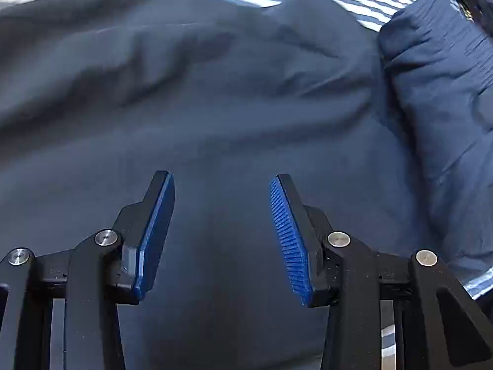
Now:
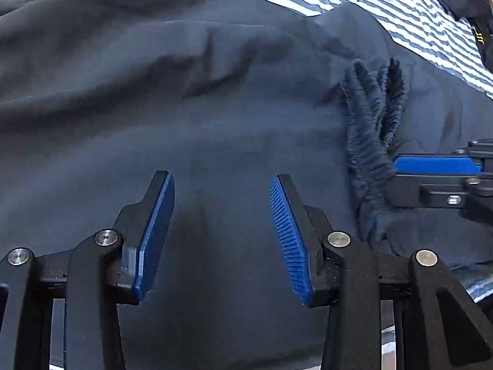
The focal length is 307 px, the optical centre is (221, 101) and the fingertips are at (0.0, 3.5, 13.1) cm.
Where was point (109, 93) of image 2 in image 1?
[43, 108]
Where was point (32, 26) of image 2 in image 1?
out of view
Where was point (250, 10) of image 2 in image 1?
[185, 8]
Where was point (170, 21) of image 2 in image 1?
[99, 31]
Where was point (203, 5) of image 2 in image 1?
[133, 10]
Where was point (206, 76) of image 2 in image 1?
[134, 83]
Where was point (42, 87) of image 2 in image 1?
out of view
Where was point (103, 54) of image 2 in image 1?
[35, 70]
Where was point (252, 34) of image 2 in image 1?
[185, 34]
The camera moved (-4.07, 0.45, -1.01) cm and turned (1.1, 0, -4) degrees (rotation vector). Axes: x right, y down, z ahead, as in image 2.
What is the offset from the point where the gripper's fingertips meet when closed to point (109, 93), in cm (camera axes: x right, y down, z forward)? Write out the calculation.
Same point in image 1: (43, 108)
Lens distortion: too large to triangulate
Depth ≈ 15.4 cm
Right of the camera ≈ -5.9 cm
Down from the camera ≈ -0.4 cm
From the fingertips = (right, down, depth) - fingertips = (-5.9, -0.4, 15.4) - (0.0, 3.5, 13.1) = (-5.9, -3.9, 2.3) cm
Between the fingers? no
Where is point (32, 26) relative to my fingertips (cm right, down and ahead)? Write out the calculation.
Same point in image 1: out of view, so can't triangulate
Depth ≈ 14.2 cm
Right of the camera ≈ -10.4 cm
Down from the camera ≈ -4.1 cm
From the fingertips = (right, down, depth) - fingertips = (-10.4, -4.1, 14.2) - (0.0, 3.5, 13.1) = (-10.4, -7.6, 1.1) cm
Between the fingers? no
